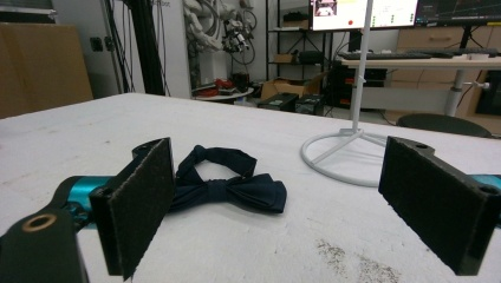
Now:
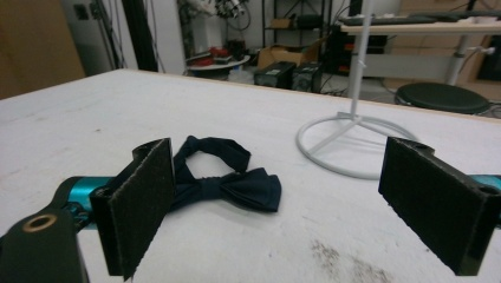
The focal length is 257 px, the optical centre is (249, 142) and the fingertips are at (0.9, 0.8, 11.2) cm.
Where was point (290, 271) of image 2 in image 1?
[296, 267]
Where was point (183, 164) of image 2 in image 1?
[190, 167]
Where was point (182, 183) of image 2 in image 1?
[188, 184]
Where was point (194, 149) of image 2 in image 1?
[200, 158]
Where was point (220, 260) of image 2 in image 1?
[225, 255]
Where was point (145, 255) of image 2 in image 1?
[145, 255]
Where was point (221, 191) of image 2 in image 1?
[227, 192]
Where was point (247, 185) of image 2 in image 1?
[253, 187]
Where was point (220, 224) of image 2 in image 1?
[226, 224]
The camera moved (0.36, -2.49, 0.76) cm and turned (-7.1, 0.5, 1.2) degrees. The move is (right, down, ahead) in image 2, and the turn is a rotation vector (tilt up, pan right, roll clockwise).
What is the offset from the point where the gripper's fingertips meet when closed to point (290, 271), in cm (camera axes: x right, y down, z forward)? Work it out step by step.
Match in image 1: (296, 267)
Lens distortion: small
Without the rotation = (296, 267) rotated by (7.1, -0.5, -1.2) degrees = (294, 229)
Parallax in y = 229 - 271 = -42 px
Pixels from centre = 229 - 142 = 87 px
Depth = (focal length * move down - pixels from centre * move ahead) / parallax = (257 * (-2.49) - 87 * 0.76) / (-42) = (-639.93 - 66.12) / (-42) = -706.05 / (-42) = 16.8 cm
Right of the camera ~ 2.7 cm
Down from the camera ~ 8.6 cm
Offset = (right, down, depth) - fingertips = (2.7, 8.6, 16.8) - (0.9, 0.8, 11.2) = (1.8, 7.8, 5.6) cm
Would the fingertips close on that exact spot? no
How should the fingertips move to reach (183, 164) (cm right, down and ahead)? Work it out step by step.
Match in image 1: (190, 167)
Lens distortion: small
Without the rotation = (190, 167) rotated by (7.1, -0.5, -1.2) degrees = (188, 136)
Parallax in y = 136 - 164 = -28 px
Pixels from centre = 136 - 142 = -6 px
Depth = (focal length * move down - pixels from centre * move ahead) / parallax = (257 * (-2.49) - (-6) * 0.76) / (-28) = (-639.93 - (-4.56)) / (-28) = -635.37 / (-28) = 22.7 cm
Right of the camera = (x - centre x) * depth / focal length = (183 - 249) * 22.7 / 257 = -5.8 cm
Down from the camera = (y - centre y) * depth / focal length = (164 - 142) * 22.7 / 257 = 1.9 cm
Offset = (right, down, depth) - fingertips = (-5.8, 1.9, 22.7) - (0.9, 0.8, 11.2) = (-6.7, 1.1, 11.5) cm
Would the fingertips close on that exact spot? no
